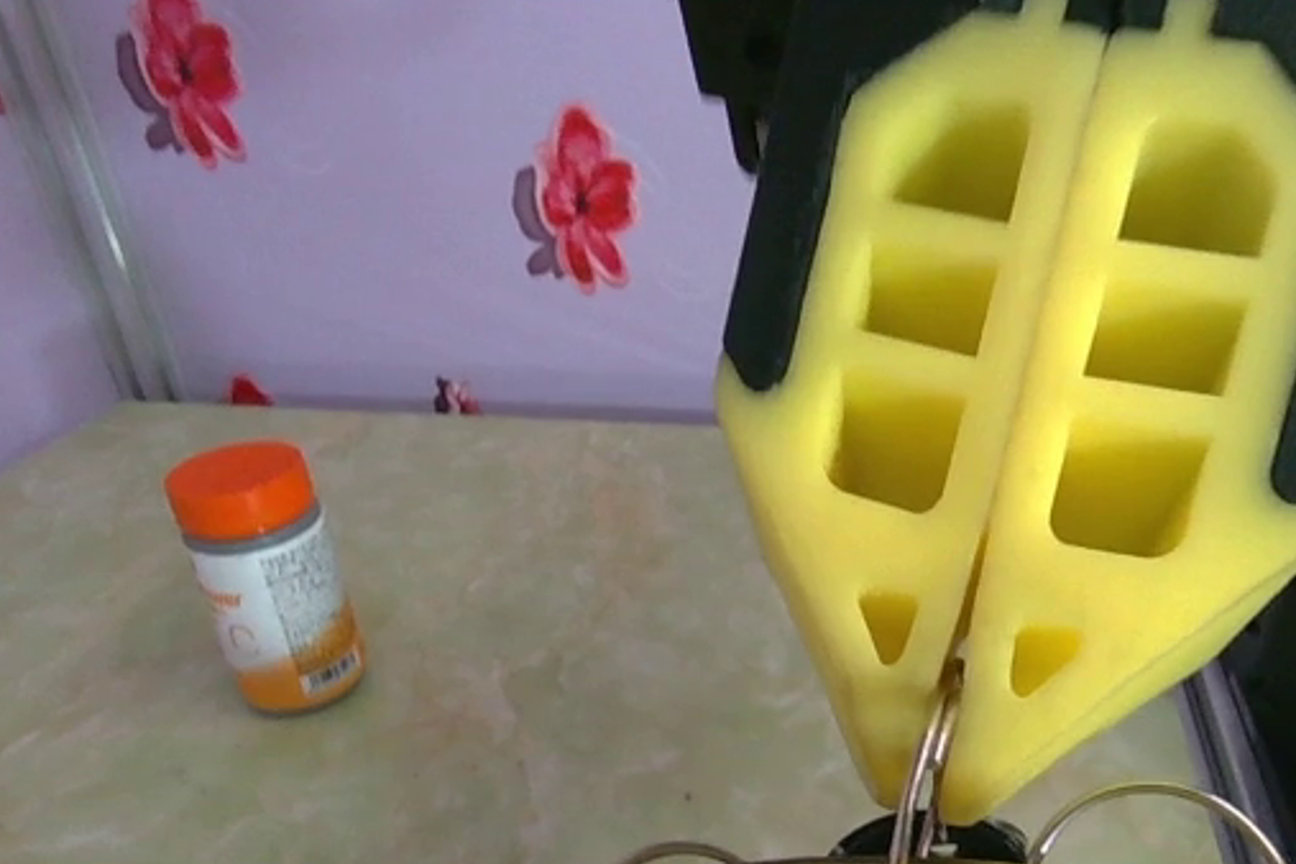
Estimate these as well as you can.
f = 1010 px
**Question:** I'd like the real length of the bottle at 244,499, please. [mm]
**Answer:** Based on the photo, the length of the bottle at 244,499 is estimated at 115 mm.

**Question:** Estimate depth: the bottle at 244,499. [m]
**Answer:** From the lens, the bottle at 244,499 is about 0.382 m away.

